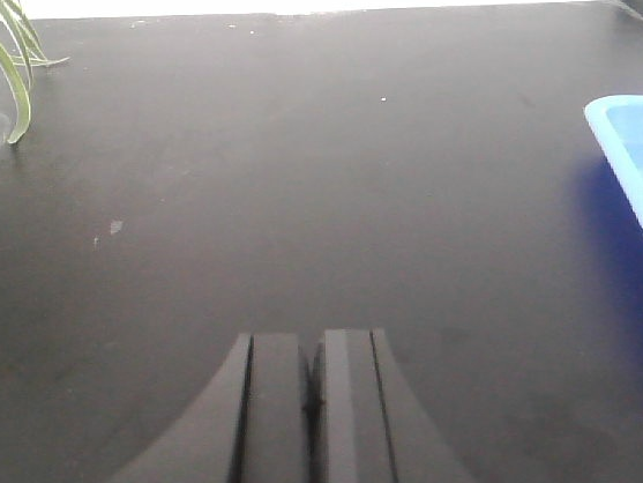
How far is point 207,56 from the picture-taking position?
0.641m

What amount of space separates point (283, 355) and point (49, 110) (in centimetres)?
52.3

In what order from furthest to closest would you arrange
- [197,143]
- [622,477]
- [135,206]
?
1. [197,143]
2. [135,206]
3. [622,477]

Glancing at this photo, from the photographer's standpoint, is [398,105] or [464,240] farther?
[398,105]

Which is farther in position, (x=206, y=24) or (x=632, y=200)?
(x=206, y=24)

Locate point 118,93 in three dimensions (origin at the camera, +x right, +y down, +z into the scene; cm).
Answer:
(-20.3, -14.9, 56.6)

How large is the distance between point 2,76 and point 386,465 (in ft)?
2.213

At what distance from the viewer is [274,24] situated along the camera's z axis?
0.720 m

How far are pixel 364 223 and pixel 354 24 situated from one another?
1.371 feet

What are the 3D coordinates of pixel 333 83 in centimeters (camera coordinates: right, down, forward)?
(1.2, -15.8, 56.6)

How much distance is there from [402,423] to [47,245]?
344 mm

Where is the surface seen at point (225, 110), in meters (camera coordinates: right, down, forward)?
(-0.089, -0.122, 0.526)

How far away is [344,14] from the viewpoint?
2.430 ft

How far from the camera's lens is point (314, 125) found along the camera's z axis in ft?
1.622

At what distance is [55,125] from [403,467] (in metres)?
0.521

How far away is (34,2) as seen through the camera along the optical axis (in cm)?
76.8

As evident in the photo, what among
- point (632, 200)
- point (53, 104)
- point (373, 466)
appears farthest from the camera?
point (53, 104)

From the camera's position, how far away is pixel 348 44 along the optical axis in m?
0.650

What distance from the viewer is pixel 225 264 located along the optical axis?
0.350 meters

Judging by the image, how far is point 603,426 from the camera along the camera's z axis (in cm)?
25.3

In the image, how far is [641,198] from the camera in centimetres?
33.3

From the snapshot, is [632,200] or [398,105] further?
[398,105]

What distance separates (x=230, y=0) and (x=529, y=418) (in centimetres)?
68.5
